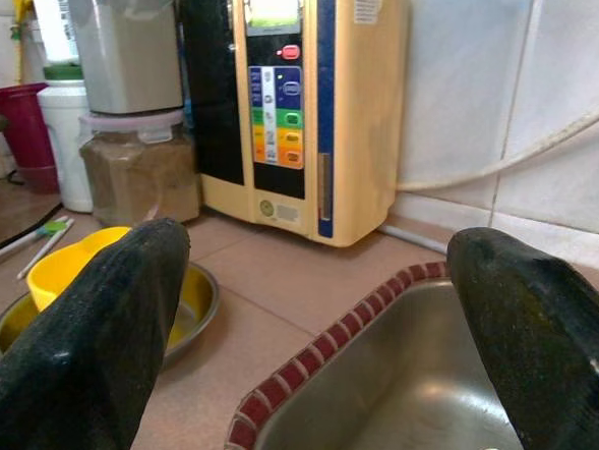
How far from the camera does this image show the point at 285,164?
427 millimetres

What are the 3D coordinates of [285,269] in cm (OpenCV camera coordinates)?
(-1.5, 4.6, 43.0)

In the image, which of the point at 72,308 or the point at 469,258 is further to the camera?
the point at 469,258

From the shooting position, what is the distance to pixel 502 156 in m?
0.450

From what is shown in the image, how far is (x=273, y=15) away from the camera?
380 mm

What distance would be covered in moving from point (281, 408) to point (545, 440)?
0.778 ft

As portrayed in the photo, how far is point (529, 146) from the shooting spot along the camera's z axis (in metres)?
0.431

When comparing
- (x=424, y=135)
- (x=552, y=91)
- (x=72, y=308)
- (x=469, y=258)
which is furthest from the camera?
(x=424, y=135)

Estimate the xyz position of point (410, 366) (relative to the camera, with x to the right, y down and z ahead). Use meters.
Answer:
(0.115, 0.145, 0.430)

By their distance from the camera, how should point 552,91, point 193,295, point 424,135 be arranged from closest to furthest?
point 193,295
point 552,91
point 424,135

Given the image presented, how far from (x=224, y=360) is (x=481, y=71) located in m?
0.390

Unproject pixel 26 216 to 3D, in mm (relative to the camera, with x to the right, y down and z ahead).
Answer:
(-385, -12, 566)

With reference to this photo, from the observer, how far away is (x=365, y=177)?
42.0cm

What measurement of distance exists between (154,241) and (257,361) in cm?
24.5

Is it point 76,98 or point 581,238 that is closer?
point 581,238

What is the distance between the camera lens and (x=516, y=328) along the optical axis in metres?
0.075

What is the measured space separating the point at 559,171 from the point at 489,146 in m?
0.073

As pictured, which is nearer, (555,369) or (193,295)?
(555,369)

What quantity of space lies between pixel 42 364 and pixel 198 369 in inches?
10.35

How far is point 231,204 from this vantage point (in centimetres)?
50.1

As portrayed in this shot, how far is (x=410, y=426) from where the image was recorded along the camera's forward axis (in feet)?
1.385

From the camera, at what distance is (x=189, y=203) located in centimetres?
51.3

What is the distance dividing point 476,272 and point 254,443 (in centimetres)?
21.7
